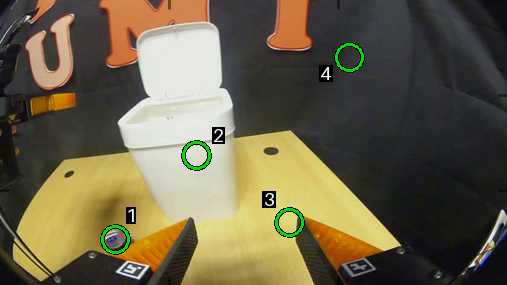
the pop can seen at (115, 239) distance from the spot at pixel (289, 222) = 0.351 metres
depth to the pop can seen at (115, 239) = 0.220 metres
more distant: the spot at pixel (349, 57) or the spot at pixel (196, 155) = the spot at pixel (349, 57)
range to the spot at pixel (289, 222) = 0.394 metres
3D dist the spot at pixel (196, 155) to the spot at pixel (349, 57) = 0.641 metres
